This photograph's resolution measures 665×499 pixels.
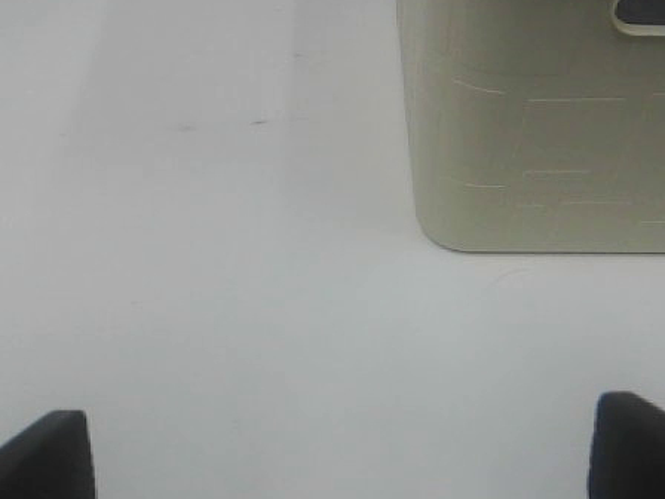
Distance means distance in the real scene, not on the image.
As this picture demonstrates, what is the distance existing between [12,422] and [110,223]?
14.4 cm

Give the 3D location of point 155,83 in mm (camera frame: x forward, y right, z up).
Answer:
(577, -137, 128)

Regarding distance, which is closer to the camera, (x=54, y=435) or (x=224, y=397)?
(x=54, y=435)

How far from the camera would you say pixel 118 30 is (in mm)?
623

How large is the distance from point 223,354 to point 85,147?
0.207 m

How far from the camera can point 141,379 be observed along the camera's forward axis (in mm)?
403

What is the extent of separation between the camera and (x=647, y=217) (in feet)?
1.400

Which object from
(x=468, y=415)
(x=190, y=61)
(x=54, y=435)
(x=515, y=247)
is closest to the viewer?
(x=54, y=435)

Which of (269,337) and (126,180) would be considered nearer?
(269,337)

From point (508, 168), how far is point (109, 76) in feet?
1.112

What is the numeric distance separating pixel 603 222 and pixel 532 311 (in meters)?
0.065

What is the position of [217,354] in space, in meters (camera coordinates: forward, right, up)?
(0.414, -0.064, -0.059)

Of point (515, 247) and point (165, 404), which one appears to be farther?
point (515, 247)

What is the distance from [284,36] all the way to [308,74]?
5.7cm

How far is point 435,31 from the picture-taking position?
0.352 meters

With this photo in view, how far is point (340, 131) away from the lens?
541mm

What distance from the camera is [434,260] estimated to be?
1.506 ft

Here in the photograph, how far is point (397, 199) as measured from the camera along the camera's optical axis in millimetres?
494

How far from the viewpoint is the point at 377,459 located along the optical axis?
14.62 inches

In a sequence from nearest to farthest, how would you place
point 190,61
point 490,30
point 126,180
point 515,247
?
1. point 490,30
2. point 515,247
3. point 126,180
4. point 190,61

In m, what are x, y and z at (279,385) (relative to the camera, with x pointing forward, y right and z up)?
(0.400, -0.029, -0.074)

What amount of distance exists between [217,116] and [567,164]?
26.8 cm

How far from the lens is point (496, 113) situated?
1.195 ft
